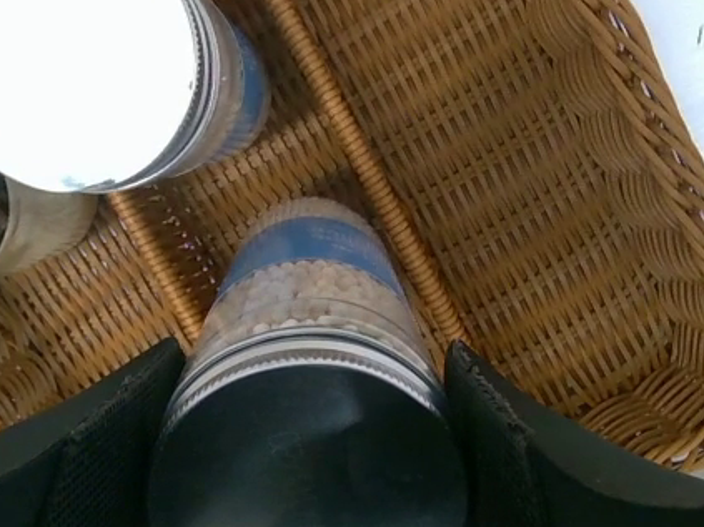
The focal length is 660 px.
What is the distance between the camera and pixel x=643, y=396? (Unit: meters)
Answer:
0.290 m
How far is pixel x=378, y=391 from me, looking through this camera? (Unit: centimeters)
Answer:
10.4 cm
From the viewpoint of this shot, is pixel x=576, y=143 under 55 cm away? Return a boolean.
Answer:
true
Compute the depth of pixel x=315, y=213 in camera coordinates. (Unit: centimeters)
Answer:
21.7 cm
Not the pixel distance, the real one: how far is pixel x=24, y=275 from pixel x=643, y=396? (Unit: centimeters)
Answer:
28.3 cm
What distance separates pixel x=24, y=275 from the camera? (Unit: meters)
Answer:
0.293 m
